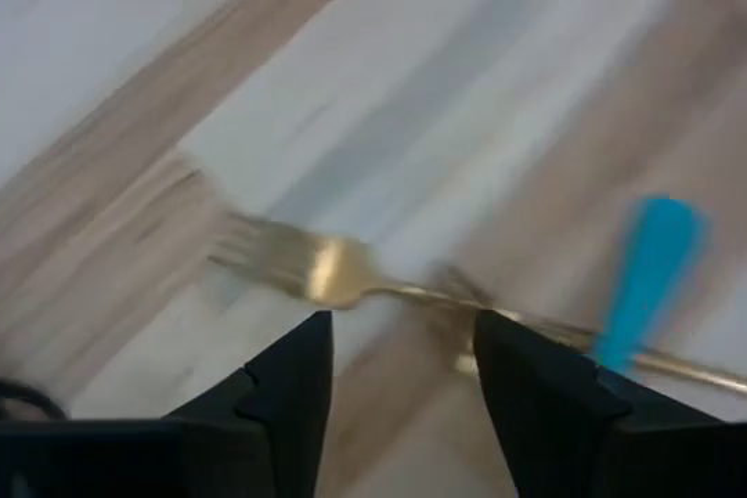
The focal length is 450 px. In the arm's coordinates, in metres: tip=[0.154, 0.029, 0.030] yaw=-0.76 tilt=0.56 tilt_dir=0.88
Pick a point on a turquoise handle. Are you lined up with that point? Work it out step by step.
Turquoise handle: at (666, 237)
Where the gripper would land: (399, 336)
Error right in the image: about 0.091 m
Error up in the image: about 0.033 m
Image right, in the arm's axes = (cos(yaw), sin(yaw)) = (cos(-0.76), sin(-0.76)) = (0.725, -0.689)
Image up, in the arm's axes = (-sin(yaw), cos(yaw)) = (0.689, 0.725)
Move = error right * image right + error up * image up = 0.091 * (0.725, -0.689) + 0.033 * (0.689, 0.725) = (0.089, -0.039) m
Goal = tip + move = (0.154, 0.029) + (0.089, -0.039) = (0.243, -0.010) m
Length of the move = sqrt(0.089^2 + (-0.039)^2) = 0.097 m
Lined up (within 0.02 m)? 0.097 >= 0.02, so no
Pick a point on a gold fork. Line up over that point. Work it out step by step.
Gold fork: at (318, 264)
Where the gripper would land: (399, 336)
Error right in the image: about -0.029 m
Error up in the image: about 0.025 m
Image right, in the arm's axes = (cos(yaw), sin(yaw)) = (cos(-0.76), sin(-0.76)) = (0.725, -0.689)
Image up, in the arm's axes = (-sin(yaw), cos(yaw)) = (0.689, 0.725)
Move = error right * image right + error up * image up = -0.029 * (0.725, -0.689) + 0.025 * (0.689, 0.725) = (-0.004, 0.038) m
Goal = tip + move = (0.154, 0.029) + (-0.004, 0.038) = (0.150, 0.067) m
Length of the move = sqrt((-0.004)^2 + 0.038^2) = 0.038 m
Already lined up (within 0.02 m)? 0.038 >= 0.02, so no
